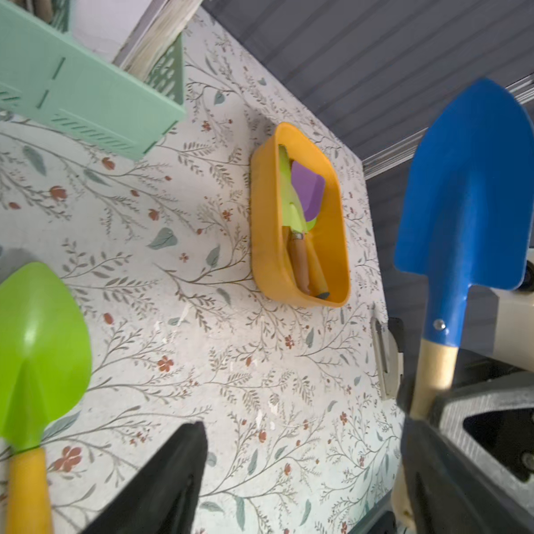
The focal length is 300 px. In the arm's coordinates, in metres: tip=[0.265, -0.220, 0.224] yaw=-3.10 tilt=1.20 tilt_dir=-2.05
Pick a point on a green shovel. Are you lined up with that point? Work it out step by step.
Green shovel: pixel (25, 350)
Going straight down, the gripper lands at: (64, 435)
Offset right in the picture ≈ -0.039 m
Offset up in the picture ≈ 0.047 m
Picture right, in the arm's axes = (cos(yaw), sin(yaw)) = (cos(-3.10), sin(-3.10)) = (-0.999, -0.042)
Picture up, in the arm's axes = (-sin(yaw), cos(yaw)) = (0.042, -0.999)
Move = offset right × picture right + offset up × picture up = -0.039 × (-0.999, -0.042) + 0.047 × (0.042, -0.999) = (0.041, -0.045) m
Goal = tip + move = (0.265, -0.220) + (0.041, -0.045) = (0.306, -0.265) m
Distance to move = √(0.041² + (-0.045)²) = 0.061 m
Lined up (within 0.02 m)? 0.061 ≥ 0.02, so no
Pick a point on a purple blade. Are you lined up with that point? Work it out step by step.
Purple blade: pixel (307, 189)
Going straight down, the gripper lands at: (64, 435)
Offset right in the picture ≈ 0.225 m
Offset up in the picture ≈ 0.331 m
Picture right, in the arm's axes = (cos(yaw), sin(yaw)) = (cos(-3.10), sin(-3.10)) = (-0.999, -0.042)
Picture up, in the arm's axes = (-sin(yaw), cos(yaw)) = (0.042, -0.999)
Move = offset right × picture right + offset up × picture up = 0.225 × (-0.999, -0.042) + 0.331 × (0.042, -0.999) = (-0.211, -0.340) m
Goal = tip + move = (0.265, -0.220) + (-0.211, -0.340) = (0.054, -0.560) m
Distance to move = √((-0.211)² + (-0.340)²) = 0.400 m
Lined up (within 0.02 m)? 0.400 ≥ 0.02, so no
